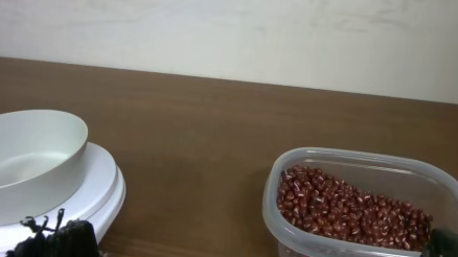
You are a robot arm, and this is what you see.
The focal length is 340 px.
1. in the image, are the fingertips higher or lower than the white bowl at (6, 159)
lower
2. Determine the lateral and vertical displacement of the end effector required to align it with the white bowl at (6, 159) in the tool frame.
0.248 m left and 0.099 m down
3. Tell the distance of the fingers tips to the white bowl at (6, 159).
0.335 m
